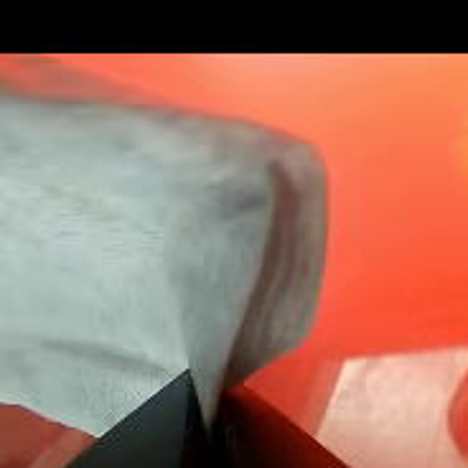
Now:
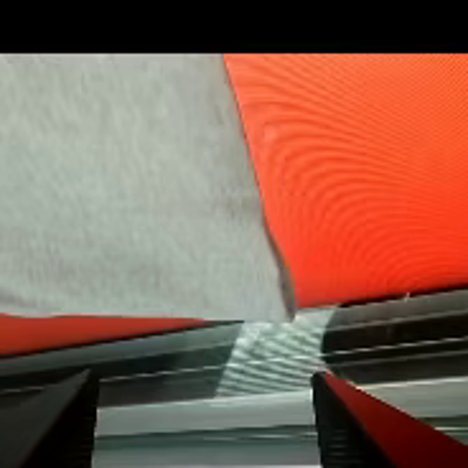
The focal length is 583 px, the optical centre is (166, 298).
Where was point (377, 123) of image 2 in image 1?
out of view
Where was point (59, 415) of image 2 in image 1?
on the gripper
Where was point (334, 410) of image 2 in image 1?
on the gripper
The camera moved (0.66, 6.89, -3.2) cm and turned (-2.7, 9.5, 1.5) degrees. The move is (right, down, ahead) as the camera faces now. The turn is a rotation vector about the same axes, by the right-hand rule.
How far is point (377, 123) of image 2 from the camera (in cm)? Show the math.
In image 1: out of view, so can't triangulate
Estimated depth: about 19.7 cm
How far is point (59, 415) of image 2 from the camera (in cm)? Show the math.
In image 1: it moves with the camera, so can't triangulate
Estimated depth: about 14.3 cm
